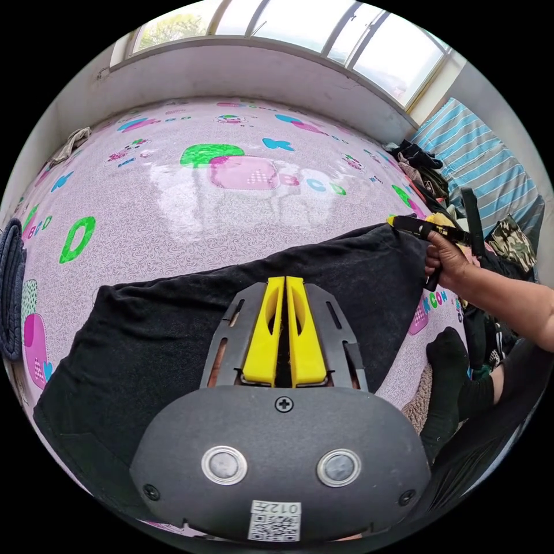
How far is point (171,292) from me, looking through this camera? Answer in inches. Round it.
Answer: Depth: 5 inches.
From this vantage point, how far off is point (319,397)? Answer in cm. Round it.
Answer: The camera is 5 centimeters from point (319,397).
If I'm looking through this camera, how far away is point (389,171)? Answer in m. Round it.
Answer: Point (389,171) sits about 0.59 meters away.
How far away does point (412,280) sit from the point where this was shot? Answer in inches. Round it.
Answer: Close to 10 inches.
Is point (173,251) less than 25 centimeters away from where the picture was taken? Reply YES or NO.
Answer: YES
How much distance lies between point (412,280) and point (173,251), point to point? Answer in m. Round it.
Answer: Best guess: 0.39 meters.
